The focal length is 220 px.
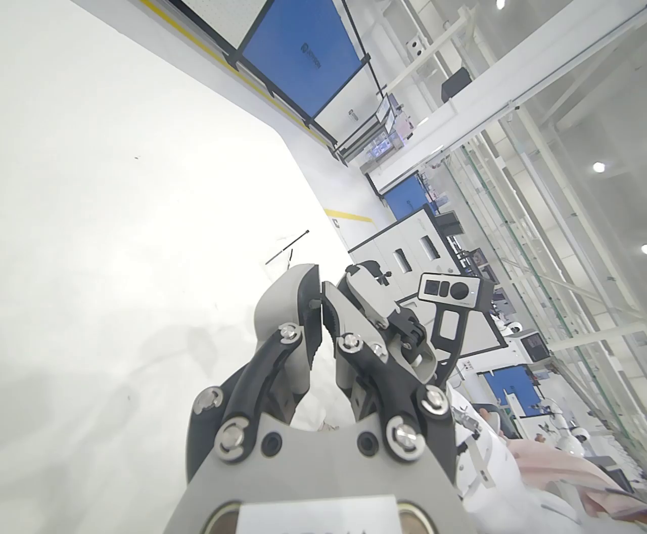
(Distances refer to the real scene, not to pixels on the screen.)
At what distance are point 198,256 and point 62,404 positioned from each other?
0.149m

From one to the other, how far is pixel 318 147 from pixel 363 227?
3.263ft

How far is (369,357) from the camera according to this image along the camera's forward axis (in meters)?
0.079

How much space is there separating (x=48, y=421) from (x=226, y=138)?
408mm

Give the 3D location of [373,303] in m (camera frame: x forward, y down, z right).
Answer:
(0.167, 0.025, 0.043)

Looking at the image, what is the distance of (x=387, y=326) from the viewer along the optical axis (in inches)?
6.78

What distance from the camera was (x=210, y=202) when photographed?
0.295 m

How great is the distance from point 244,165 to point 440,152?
302.1 cm

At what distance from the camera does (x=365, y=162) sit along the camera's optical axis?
3.140m

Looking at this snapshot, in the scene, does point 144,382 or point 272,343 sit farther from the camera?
point 144,382

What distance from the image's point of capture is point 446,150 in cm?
265.2

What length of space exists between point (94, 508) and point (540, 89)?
3.478m

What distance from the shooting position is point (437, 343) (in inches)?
9.59

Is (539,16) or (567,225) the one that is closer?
(539,16)

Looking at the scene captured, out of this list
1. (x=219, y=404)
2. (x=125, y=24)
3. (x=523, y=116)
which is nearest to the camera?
(x=219, y=404)

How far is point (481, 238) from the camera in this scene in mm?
3576

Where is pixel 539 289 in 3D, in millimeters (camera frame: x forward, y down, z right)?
(3446, 287, 3413)

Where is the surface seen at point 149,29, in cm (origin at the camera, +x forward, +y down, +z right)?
(119.5, -127.4, -88.2)

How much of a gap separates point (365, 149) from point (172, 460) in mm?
3444

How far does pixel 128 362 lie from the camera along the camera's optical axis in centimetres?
16.2

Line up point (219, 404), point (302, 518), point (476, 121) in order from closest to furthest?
point (302, 518) → point (219, 404) → point (476, 121)

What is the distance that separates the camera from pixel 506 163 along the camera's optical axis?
3.302 m

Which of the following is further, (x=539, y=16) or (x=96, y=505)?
(x=539, y=16)
